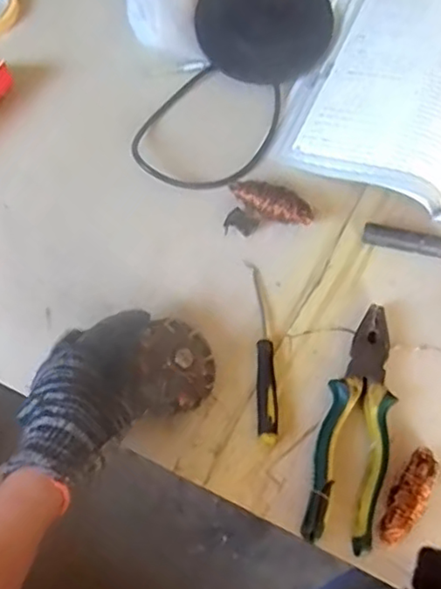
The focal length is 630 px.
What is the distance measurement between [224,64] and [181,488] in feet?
1.888

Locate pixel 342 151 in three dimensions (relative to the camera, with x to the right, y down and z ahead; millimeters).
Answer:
(117, -137, 607)

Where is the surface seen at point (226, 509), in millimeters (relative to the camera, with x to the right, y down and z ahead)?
(8, 304, 881)

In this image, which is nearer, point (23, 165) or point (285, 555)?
point (23, 165)

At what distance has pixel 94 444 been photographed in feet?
1.358

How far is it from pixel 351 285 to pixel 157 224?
187 millimetres

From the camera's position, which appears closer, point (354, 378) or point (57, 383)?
point (57, 383)

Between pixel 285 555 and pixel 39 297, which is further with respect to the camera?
pixel 285 555

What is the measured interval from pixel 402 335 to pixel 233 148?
251mm

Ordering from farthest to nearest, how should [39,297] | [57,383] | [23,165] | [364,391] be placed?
[23,165], [39,297], [364,391], [57,383]

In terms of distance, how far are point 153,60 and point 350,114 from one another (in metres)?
0.211

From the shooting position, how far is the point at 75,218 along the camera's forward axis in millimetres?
600

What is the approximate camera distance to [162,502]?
89.2 cm

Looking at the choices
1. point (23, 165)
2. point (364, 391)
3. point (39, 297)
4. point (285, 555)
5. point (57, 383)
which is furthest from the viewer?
point (285, 555)

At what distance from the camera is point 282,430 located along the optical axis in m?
0.505

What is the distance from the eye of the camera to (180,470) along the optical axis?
491 mm

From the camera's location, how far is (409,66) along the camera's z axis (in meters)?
0.618

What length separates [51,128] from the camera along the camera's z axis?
638mm

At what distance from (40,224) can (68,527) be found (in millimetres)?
486

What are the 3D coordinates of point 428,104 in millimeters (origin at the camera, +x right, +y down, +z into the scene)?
(196, -180, 603)

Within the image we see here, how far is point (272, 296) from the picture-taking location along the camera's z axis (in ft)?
1.823

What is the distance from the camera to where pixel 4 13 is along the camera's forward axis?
0.698m

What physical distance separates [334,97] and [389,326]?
0.790ft
